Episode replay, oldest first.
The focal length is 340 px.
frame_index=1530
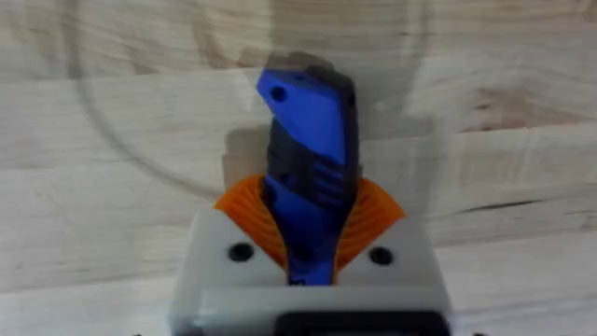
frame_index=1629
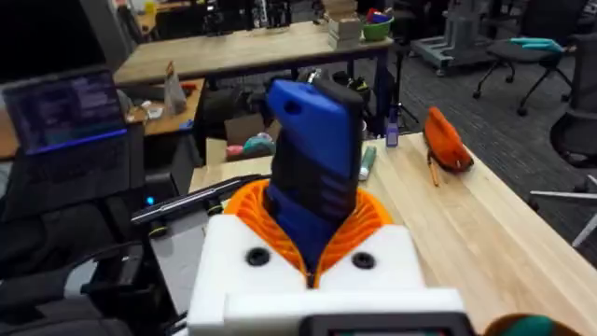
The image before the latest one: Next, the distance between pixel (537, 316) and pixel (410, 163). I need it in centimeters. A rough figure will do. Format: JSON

{"estimate_cm": 22}

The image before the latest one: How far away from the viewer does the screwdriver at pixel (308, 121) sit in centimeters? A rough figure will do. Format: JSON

{"estimate_cm": 17}

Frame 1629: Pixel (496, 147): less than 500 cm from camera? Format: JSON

{"estimate": true}

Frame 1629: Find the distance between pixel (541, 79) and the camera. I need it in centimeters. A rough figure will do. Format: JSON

{"estimate_cm": 278}

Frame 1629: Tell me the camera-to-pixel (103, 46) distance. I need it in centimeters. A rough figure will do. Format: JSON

{"estimate_cm": 261}

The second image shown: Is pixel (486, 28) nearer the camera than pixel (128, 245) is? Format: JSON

{"estimate": false}

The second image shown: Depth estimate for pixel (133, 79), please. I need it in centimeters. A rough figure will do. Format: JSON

{"estimate_cm": 196}

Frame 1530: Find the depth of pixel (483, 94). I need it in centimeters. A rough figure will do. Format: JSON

{"estimate_cm": 19}

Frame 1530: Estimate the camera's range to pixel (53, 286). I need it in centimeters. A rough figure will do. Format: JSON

{"estimate_cm": 22}

